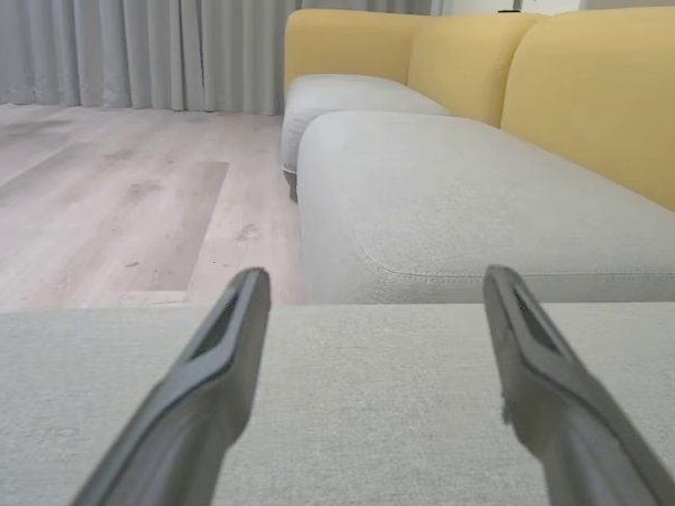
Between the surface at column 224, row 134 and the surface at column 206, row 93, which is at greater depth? The surface at column 206, row 93 is more distant.
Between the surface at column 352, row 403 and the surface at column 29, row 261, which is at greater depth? The surface at column 29, row 261 is more distant.
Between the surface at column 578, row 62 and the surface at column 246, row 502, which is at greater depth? The surface at column 578, row 62 is more distant.
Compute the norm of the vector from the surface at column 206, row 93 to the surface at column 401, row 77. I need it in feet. About 4.6 feet.
